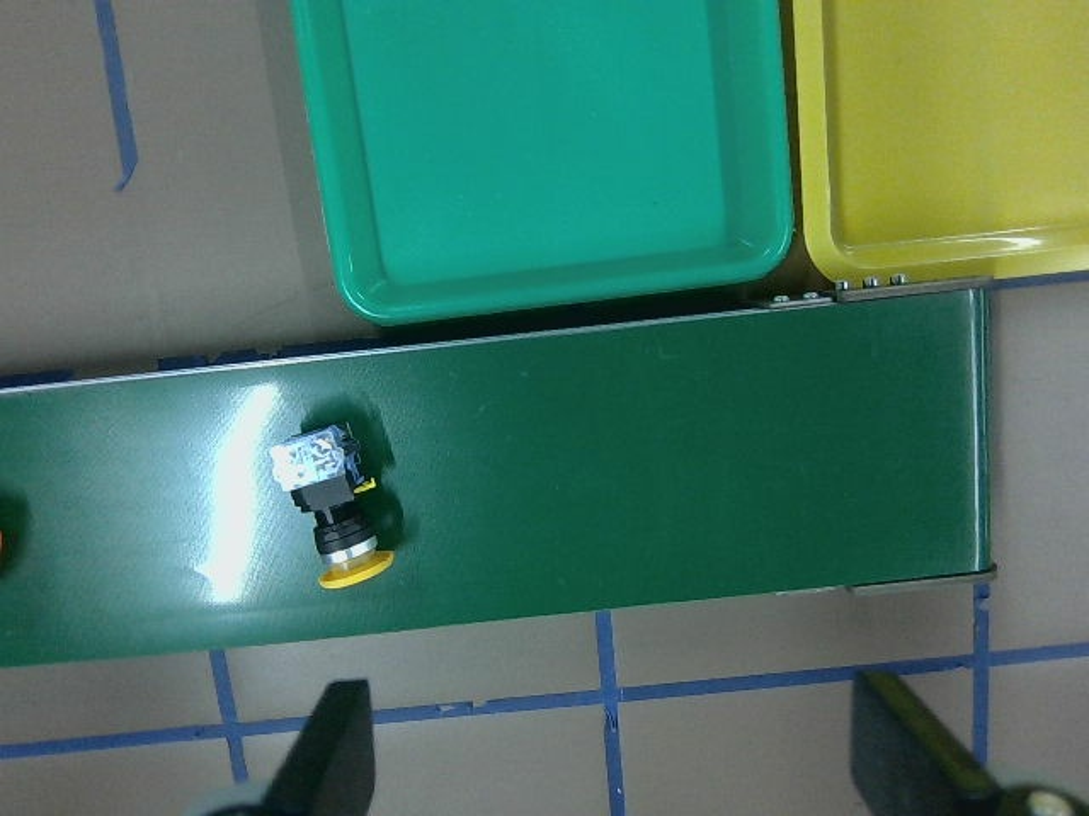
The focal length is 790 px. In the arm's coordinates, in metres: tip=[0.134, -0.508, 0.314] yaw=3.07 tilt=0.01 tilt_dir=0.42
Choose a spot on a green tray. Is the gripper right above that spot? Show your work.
Green tray: at (523, 153)
Spot straight below the gripper: (574, 464)
Gap right in the image: about -0.023 m
Gap up in the image: about 0.169 m
Image right, in the arm's axes = (cos(yaw), sin(yaw)) = (cos(3.07), sin(3.07)) = (-0.997, 0.072)
Image up, in the arm's axes = (-sin(yaw), cos(yaw)) = (-0.072, -0.997)
Move = gap right * image right + gap up * image up = -0.023 * (-0.997, 0.072) + 0.169 * (-0.072, -0.997) = (0.011, -0.170) m
New position = tip + move = (0.134, -0.508) + (0.011, -0.170) = (0.145, -0.678) m
Distance to move = sqrt(0.011^2 + (-0.170)^2) = 0.170 m
Lined up (within 0.02 m)? 0.170 >= 0.02, so no
